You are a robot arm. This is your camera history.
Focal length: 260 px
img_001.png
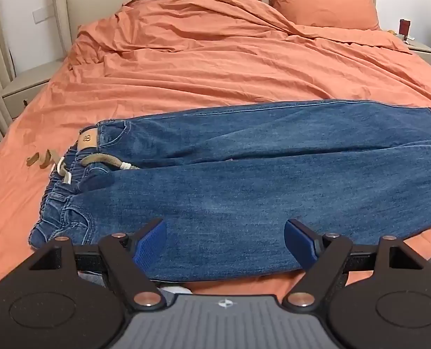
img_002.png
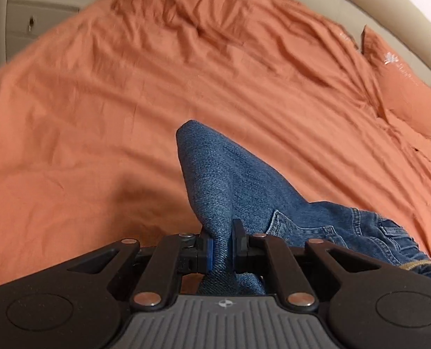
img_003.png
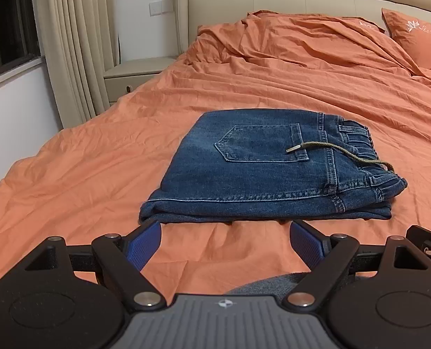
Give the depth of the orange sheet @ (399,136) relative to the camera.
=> 44.5 cm.
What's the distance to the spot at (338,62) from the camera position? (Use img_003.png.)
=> 84.2 cm.
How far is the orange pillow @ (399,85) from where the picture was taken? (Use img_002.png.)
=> 91.0 cm.
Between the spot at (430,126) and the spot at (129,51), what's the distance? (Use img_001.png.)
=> 104.2 cm.
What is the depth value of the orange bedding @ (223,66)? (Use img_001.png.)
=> 73.6 cm.
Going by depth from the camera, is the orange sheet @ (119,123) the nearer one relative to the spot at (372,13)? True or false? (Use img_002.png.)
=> True.
